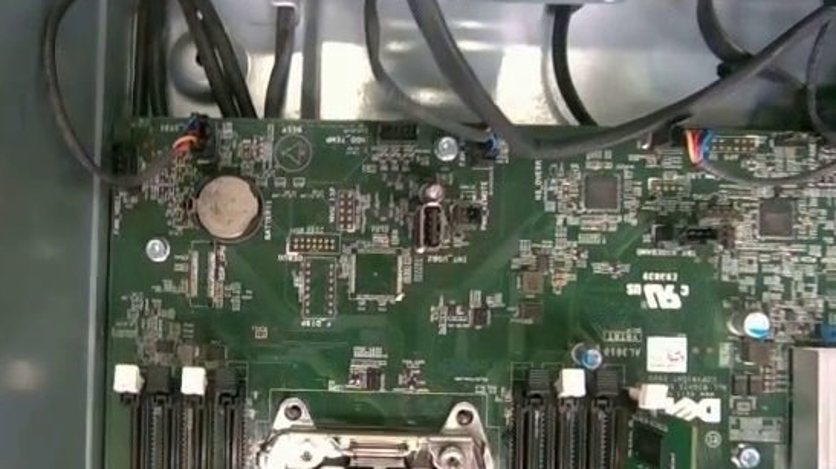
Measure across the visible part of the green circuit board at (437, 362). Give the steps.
Physical span ~ 22.5 cm
Opposite edges: (107, 347), (788, 378)
Apparent span = sqrt((788 - 107)**2 + (378 - 347)**2) = 682 px
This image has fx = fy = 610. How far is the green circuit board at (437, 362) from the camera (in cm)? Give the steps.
Depth = focal length * physical span / apparent span = 610 * 22.5 / 682 = 20.1 cm
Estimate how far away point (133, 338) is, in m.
0.20
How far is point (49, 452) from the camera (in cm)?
16.9
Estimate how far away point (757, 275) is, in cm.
19.8
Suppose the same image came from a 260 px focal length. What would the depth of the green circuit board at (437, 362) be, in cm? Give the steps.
Depth = focal length * physical span / apparent span = 260 * 22.5 / 682 = 8.6 cm
